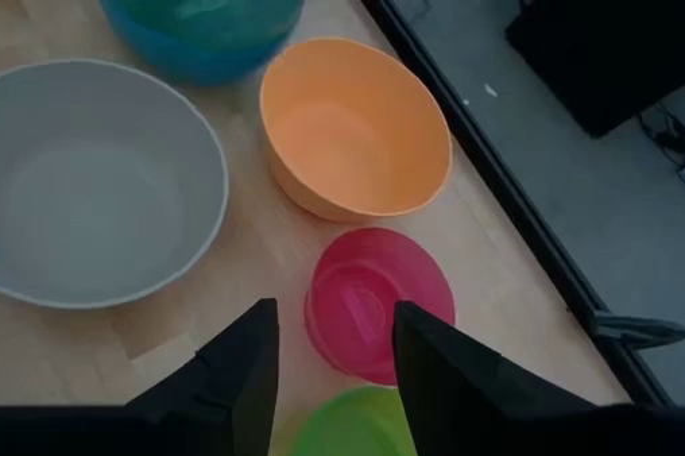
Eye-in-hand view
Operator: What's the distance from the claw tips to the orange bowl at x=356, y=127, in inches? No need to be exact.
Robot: 14 in.
